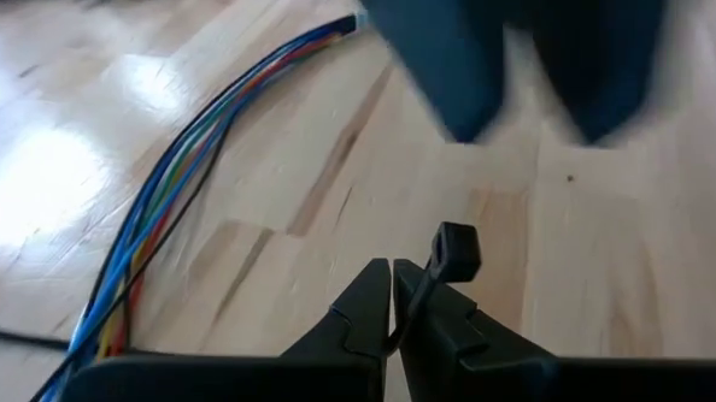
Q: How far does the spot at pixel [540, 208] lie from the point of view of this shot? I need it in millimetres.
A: approximately 170 millimetres
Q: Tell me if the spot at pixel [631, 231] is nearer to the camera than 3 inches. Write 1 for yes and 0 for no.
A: 0
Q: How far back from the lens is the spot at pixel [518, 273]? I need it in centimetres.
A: approximately 15 centimetres
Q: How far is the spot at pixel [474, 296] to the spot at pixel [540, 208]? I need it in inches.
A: approximately 2 inches
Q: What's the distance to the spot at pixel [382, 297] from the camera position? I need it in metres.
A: approximately 0.08 metres
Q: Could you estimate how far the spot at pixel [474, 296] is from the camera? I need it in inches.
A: approximately 6 inches
